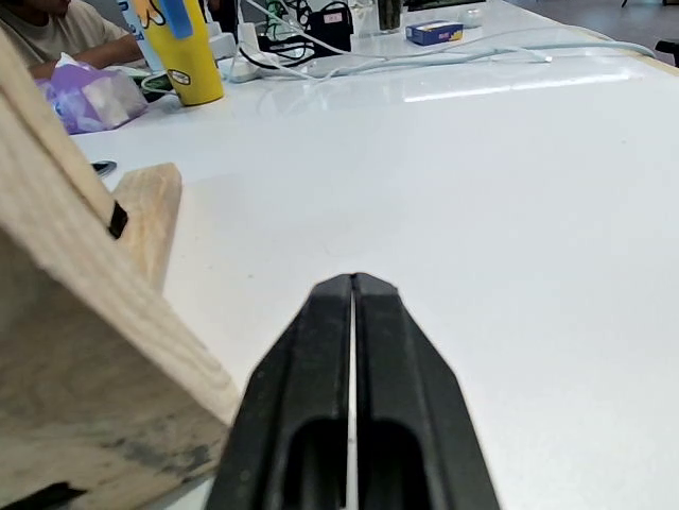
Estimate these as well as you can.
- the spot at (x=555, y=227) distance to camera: 17.4 cm.
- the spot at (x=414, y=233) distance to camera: 18.8 cm.
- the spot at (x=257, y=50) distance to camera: 59.0 cm.
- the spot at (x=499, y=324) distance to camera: 13.5 cm.
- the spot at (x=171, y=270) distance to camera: 19.3 cm.
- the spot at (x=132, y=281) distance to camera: 8.3 cm.
